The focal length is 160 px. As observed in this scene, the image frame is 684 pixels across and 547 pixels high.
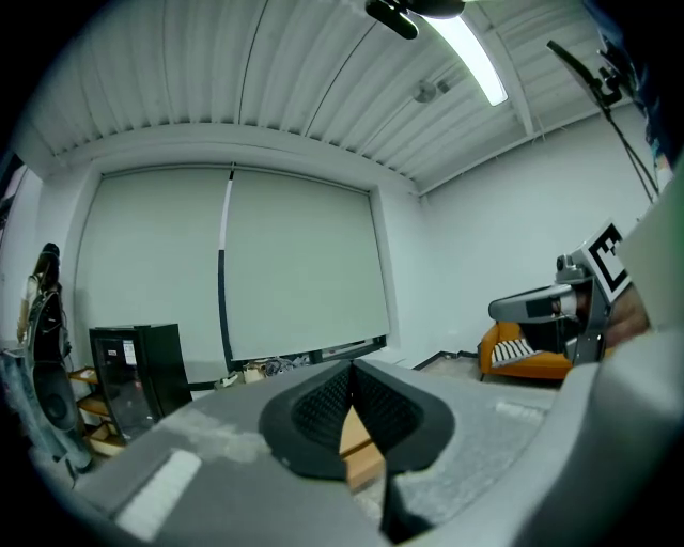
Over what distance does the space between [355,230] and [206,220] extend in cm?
155.3

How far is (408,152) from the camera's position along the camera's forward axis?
172.6 cm

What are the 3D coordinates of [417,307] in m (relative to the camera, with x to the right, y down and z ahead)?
(0.929, 0.398, 1.934)

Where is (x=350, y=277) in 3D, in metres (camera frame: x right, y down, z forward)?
(0.060, 0.013, 1.751)

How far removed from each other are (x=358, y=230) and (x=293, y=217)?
77.9cm

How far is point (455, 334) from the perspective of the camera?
6.525 ft

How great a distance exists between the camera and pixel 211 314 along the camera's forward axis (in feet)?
3.52

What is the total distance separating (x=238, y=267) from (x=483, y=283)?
9.183 ft

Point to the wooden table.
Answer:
(358, 443)

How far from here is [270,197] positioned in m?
1.47

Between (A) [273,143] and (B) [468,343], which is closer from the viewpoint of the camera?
(A) [273,143]

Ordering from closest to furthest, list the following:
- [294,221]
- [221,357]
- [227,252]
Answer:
[221,357]
[227,252]
[294,221]

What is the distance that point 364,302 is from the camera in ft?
5.87

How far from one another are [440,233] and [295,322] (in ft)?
7.73

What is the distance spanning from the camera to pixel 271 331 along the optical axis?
132.9cm

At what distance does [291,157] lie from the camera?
4.632 feet

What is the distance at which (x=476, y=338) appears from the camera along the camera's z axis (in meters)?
1.75

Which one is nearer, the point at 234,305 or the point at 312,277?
the point at 234,305
